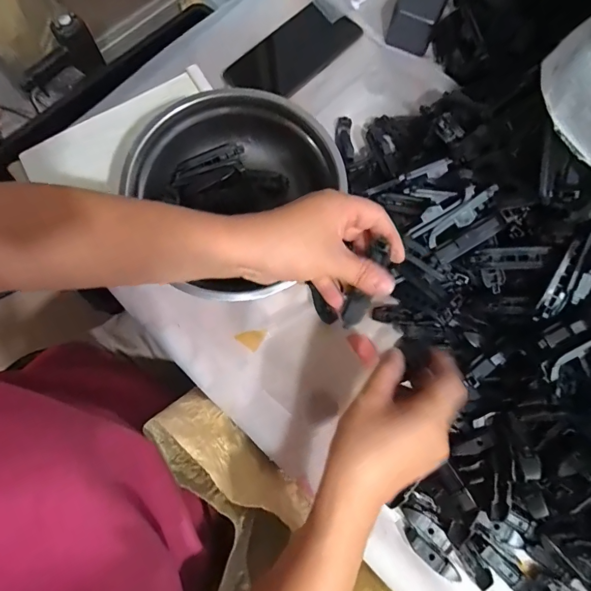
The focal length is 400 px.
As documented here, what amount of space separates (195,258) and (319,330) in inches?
6.70

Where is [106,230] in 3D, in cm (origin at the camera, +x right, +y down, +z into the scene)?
(-12.3, -4.3, 25.8)

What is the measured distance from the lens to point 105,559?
21.1cm

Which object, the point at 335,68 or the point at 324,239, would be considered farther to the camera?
the point at 335,68

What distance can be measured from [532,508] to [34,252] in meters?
0.427

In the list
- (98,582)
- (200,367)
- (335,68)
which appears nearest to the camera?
(98,582)

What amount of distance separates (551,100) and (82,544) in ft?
1.385

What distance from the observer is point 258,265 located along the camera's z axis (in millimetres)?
271

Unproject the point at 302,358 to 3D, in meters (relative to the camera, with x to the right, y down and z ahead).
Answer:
(0.007, 0.061, 0.382)

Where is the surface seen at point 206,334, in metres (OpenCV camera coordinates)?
(-0.087, 0.038, 0.387)

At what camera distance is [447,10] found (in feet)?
1.599

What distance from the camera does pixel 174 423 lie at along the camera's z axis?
33.2cm

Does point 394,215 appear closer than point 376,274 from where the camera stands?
No

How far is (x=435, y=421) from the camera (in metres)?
0.261

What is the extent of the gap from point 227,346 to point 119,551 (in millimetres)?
188

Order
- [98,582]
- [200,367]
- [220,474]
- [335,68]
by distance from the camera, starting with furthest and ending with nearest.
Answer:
[335,68] → [200,367] → [220,474] → [98,582]

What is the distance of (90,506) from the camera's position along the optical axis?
0.722ft

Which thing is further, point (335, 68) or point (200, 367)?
point (335, 68)

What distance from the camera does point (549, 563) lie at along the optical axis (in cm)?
33.8

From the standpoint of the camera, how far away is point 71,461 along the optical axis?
222 mm

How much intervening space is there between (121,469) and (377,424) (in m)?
0.179

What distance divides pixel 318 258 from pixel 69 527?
20.7 centimetres

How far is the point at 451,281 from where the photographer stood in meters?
0.378
